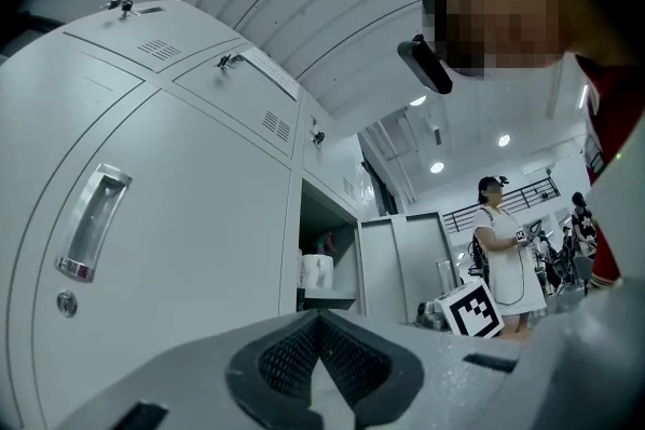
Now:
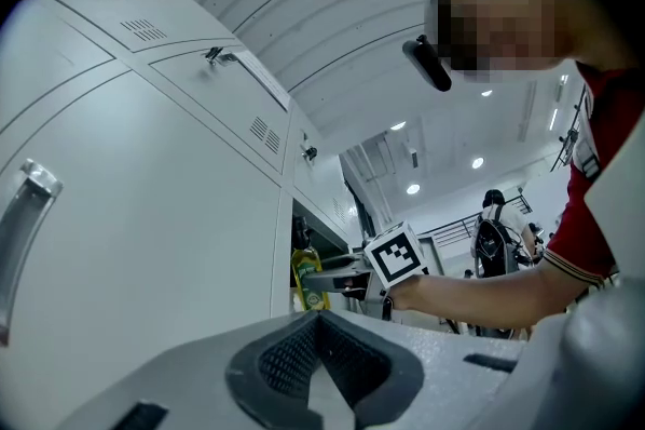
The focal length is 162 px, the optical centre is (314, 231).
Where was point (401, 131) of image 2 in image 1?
[422, 106]
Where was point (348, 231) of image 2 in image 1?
[360, 209]
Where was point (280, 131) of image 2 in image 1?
[290, 120]
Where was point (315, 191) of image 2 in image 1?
[324, 172]
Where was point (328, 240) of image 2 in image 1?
[340, 217]
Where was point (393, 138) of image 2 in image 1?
[413, 114]
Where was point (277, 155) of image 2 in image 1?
[288, 142]
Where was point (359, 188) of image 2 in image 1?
[380, 167]
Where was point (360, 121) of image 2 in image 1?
[375, 99]
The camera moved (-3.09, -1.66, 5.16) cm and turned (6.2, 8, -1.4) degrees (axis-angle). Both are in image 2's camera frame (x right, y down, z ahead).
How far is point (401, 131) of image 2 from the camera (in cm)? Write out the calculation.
In image 1: (422, 106)
Lens distortion: too large to triangulate
Depth ≈ 352.3 cm
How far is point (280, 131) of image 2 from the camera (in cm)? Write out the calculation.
In image 1: (290, 120)
Lens distortion: too large to triangulate
Depth ≈ 33.4 cm
